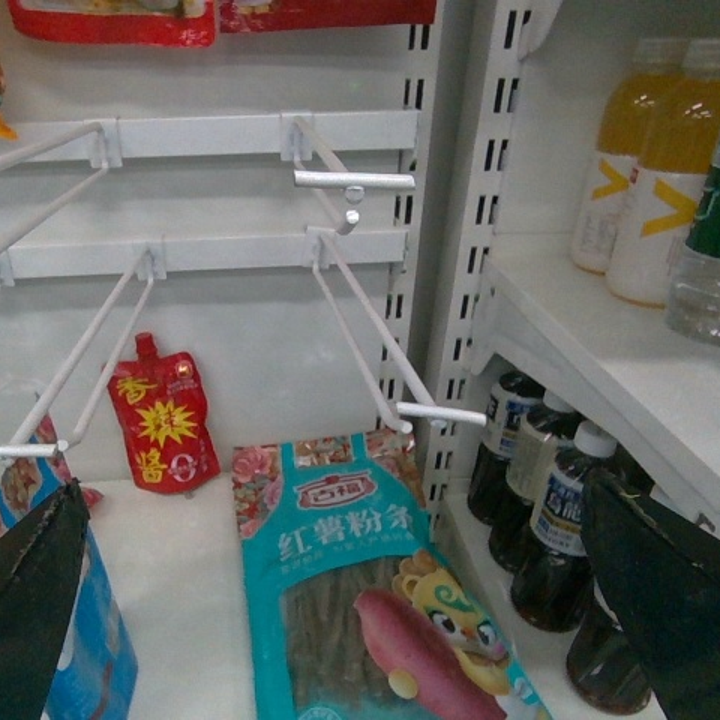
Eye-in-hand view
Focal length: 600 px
Q: How do I reposition the tool tip sideways and up or down so it's aimed at the teal sweet-potato noodle bag?
A: right: 2.5 inches; down: 12.6 inches
